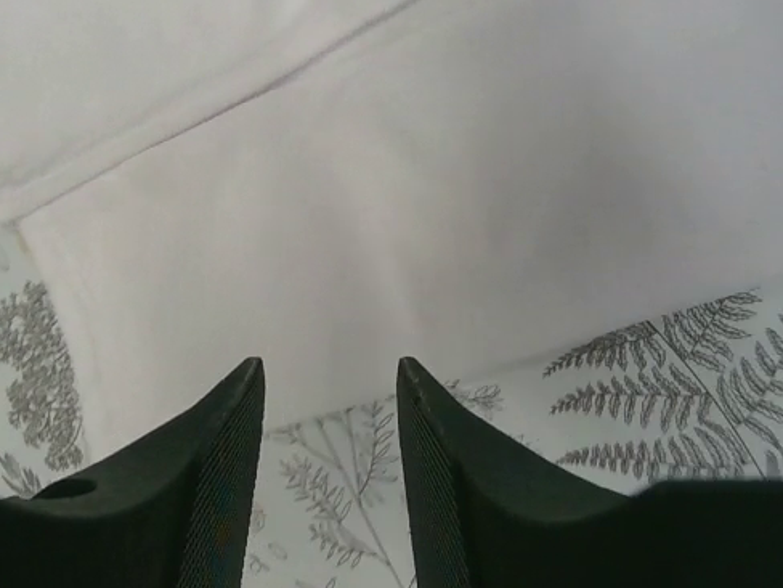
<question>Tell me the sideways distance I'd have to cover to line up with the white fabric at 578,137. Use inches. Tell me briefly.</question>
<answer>Roughly 2.9 inches to the right for the white fabric at 578,137.</answer>
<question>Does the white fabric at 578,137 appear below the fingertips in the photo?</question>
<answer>No.</answer>
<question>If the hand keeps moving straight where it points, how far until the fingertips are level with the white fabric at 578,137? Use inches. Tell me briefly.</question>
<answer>Something like 3.0 inches.</answer>
